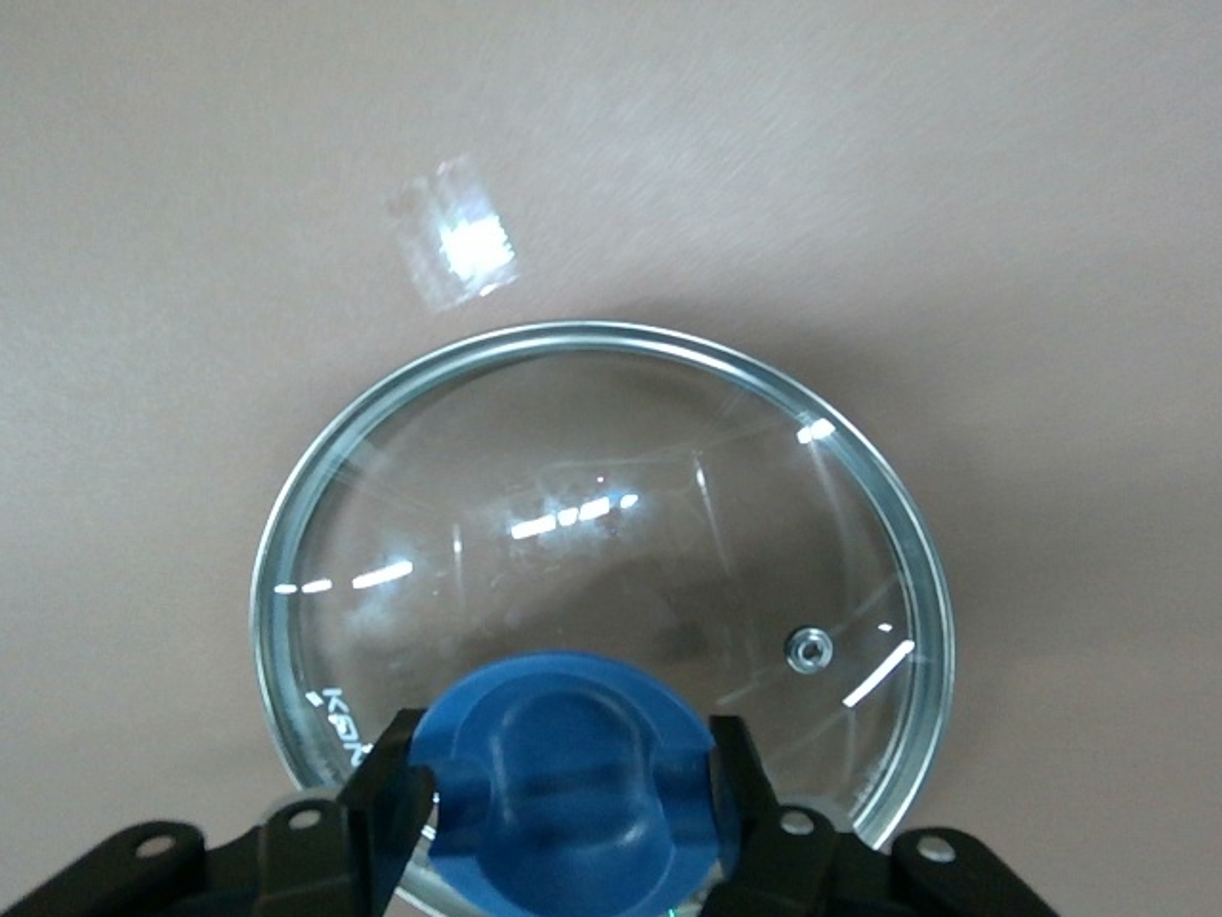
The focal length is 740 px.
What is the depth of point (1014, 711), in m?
0.189
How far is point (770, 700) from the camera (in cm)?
18.9
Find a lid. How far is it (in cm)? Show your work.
Pixel: (634, 495)
Edge pixels: (266, 533), (947, 604)
Apparent size = √((947 − 266)² + (604 − 533)²) = 685 px
Real size ≈ 16.6 cm
Distance from the camera = focal length × real size ÷ apparent size = 740 × 16.6 ÷ 685 = 17.9 cm
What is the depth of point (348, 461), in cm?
17.9
